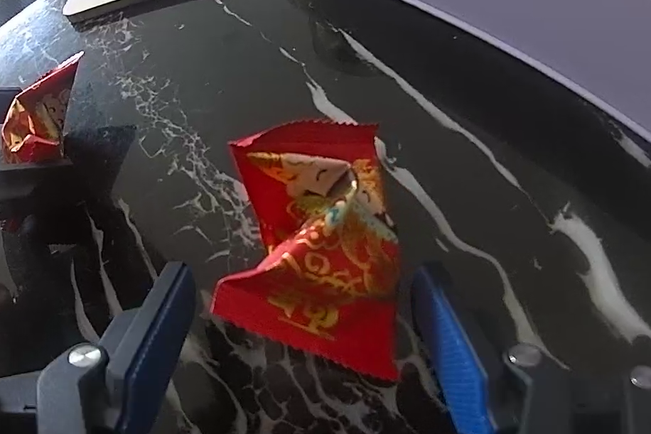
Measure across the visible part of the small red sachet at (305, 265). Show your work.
Physical size ≈ 6.0 cm
Opposite edges: (304, 350), (307, 122)
Size in the image = √((307 − 304)² + (350 − 122)²) = 228 px
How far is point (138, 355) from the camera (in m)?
0.077
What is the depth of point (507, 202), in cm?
13.7
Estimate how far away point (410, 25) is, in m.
0.189
